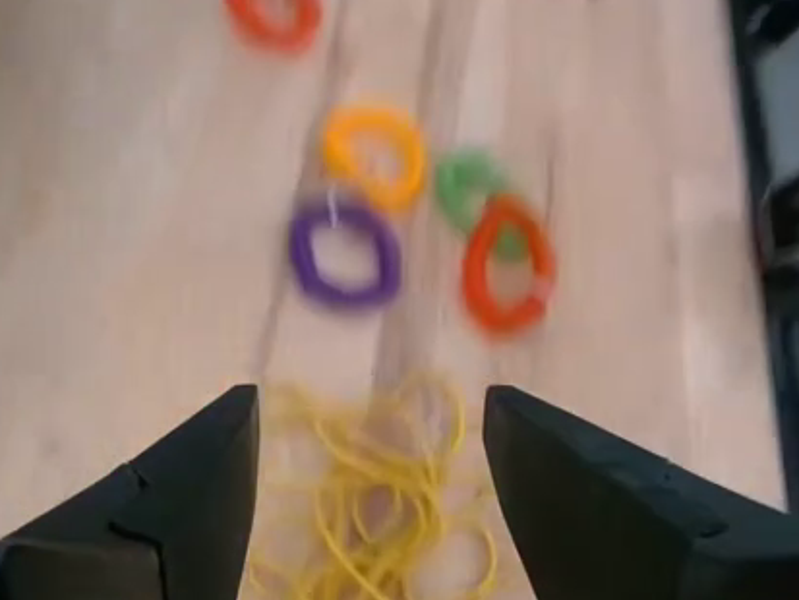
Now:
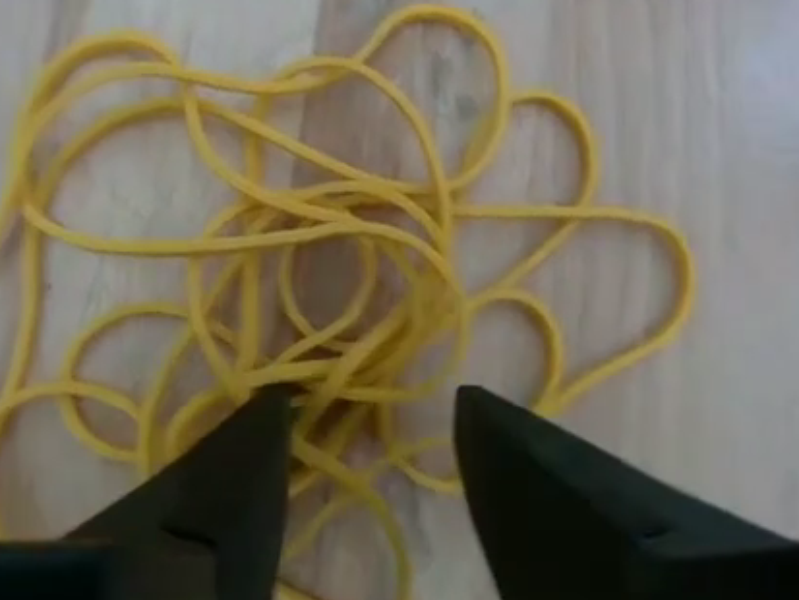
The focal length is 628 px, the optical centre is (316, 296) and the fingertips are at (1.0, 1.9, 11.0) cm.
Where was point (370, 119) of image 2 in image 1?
[397, 429]
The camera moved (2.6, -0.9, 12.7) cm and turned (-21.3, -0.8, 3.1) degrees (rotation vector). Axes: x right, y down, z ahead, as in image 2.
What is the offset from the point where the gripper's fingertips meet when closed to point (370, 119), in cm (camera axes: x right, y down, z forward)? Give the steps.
Same point in image 1: (397, 429)
Lens distortion: small
With the camera's turn undone = (397, 429) rotated by (21.3, 0.8, -3.1) degrees = (406, 188)
Shift in y = 188 - 119 = 69 px
Pixels from centre = 188 - 296 = -108 px
Depth = (focal length * move down - pixels from centre * move ahead) / shift = (628 * (-0.9) - (-108) * 12.7) / 69 = (-565.2 - (-1371.6)) / 69 = 806.4 / 69 = 11.7 cm
Right of the camera = (x - centre x) * depth / focal length = (370 - 316) * 11.7 / 628 = 1.0 cm
Down from the camera = (y - centre y) * depth / focal length = (119 - 296) * 11.7 / 628 = -3.3 cm
From the fingertips = (right, down, depth) - fingertips = (1.0, -3.3, 11.7) - (1.0, 1.9, 11.0) = (0.0, -5.2, 0.7) cm
Is that point where the fingertips would close? no
